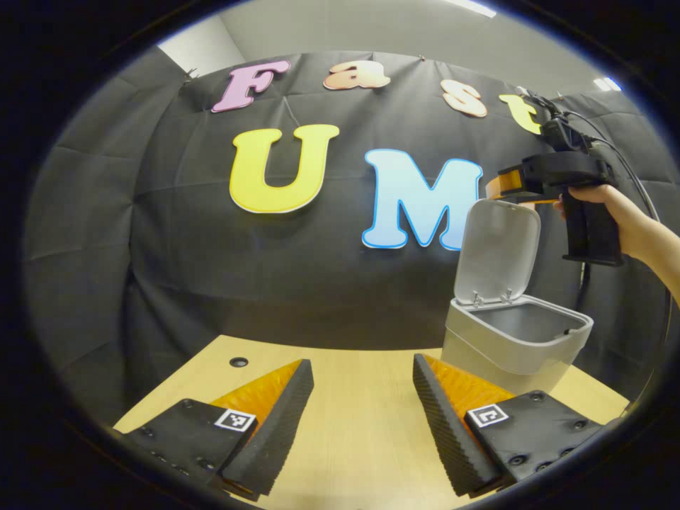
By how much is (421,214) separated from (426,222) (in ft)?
0.09

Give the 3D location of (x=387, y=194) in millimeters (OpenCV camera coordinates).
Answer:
(136, -200, 625)

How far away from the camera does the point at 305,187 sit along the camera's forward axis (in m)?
0.64

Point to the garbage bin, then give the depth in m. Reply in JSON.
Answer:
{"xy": [511, 340], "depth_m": 0.198}

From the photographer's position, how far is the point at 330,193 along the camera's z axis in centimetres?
64.3

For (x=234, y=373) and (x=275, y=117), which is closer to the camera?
(x=234, y=373)

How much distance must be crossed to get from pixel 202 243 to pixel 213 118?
55.3 centimetres

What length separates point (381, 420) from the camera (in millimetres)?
355

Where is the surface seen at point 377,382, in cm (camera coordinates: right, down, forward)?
(9.4, 38.2, 50.3)

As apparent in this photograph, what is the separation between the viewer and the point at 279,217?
0.65 meters

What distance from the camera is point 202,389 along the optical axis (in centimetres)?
39.1

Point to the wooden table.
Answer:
[360, 454]

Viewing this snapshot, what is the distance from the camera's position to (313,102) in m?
0.62

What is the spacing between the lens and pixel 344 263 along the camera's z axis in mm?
658

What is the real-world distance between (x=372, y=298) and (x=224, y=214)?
553 mm

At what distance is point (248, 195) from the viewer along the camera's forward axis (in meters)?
0.64

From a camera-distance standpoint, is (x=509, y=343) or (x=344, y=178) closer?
(x=509, y=343)

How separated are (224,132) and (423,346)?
43.81 inches
